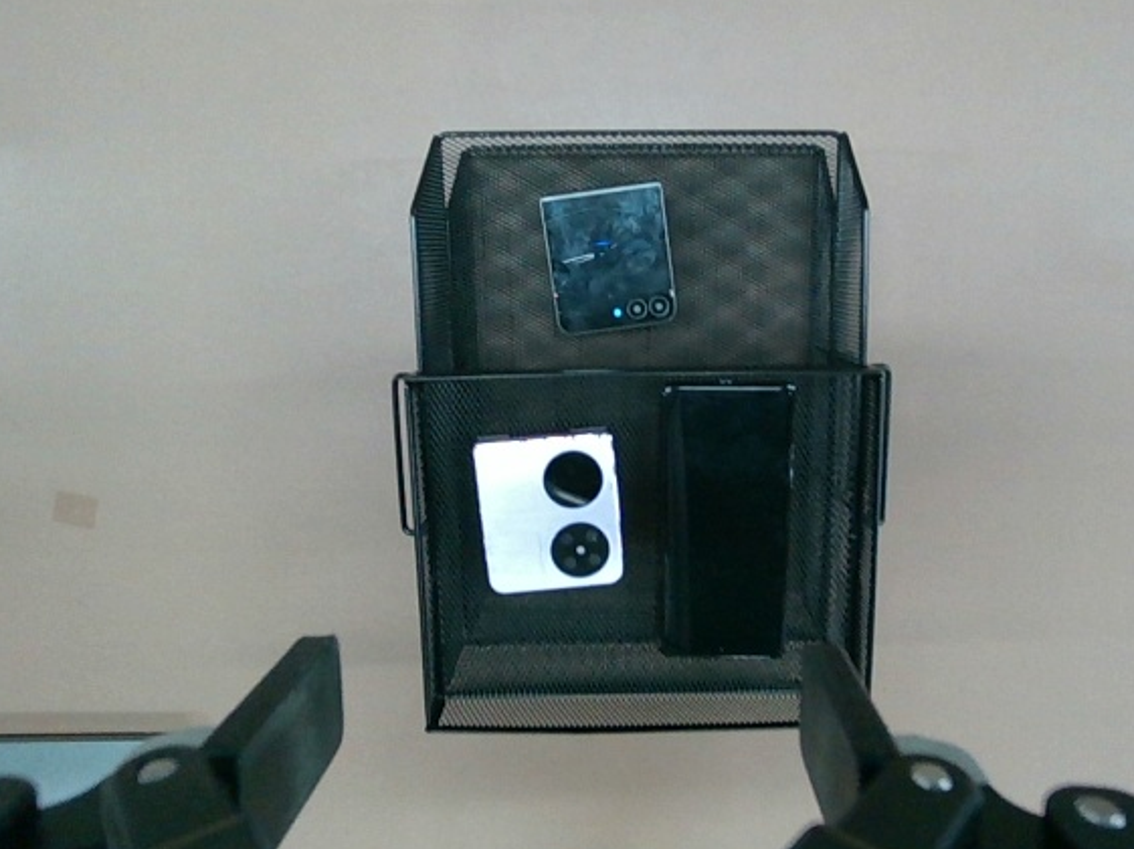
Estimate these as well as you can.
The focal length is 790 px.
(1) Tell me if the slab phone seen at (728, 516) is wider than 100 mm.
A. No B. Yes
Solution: A. No
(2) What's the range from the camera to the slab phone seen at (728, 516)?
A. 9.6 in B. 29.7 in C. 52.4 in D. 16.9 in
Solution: D. 16.9 in
